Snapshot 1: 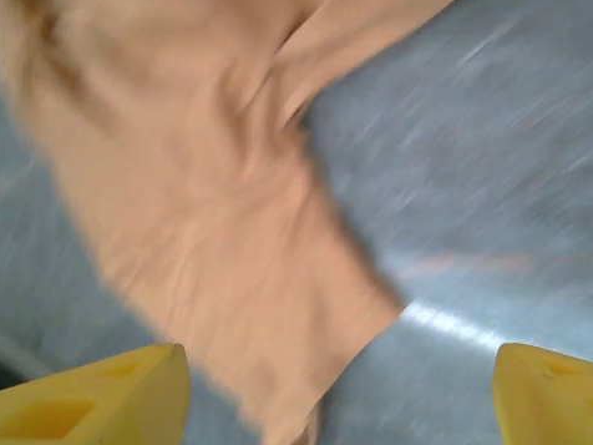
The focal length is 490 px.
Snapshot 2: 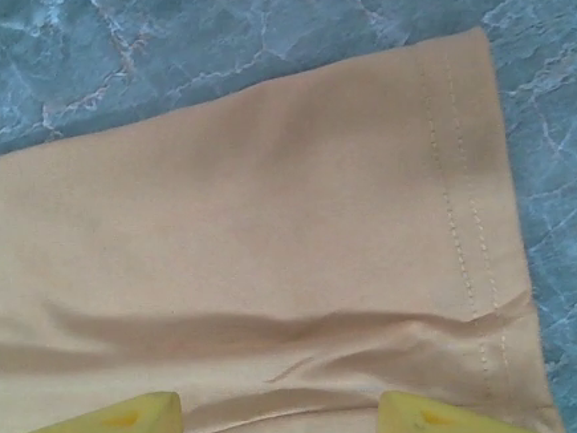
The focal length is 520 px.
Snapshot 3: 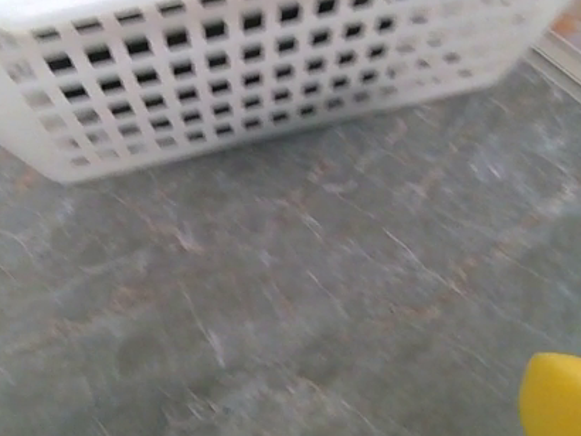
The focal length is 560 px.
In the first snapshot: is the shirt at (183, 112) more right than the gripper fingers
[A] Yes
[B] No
B
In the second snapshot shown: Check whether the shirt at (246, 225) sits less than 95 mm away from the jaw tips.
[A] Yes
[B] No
A
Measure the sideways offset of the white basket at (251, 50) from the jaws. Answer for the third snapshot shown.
Right by 2 mm.
